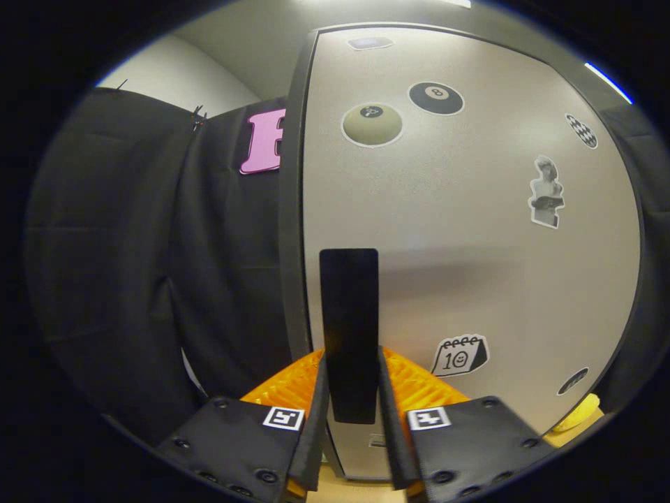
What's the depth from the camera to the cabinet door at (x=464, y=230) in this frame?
about 122 millimetres
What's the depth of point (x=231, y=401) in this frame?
about 67 millimetres
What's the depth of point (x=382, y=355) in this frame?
about 114 millimetres
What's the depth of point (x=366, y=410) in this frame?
about 108 millimetres
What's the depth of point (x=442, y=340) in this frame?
about 127 millimetres
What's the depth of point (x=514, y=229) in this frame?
about 113 millimetres
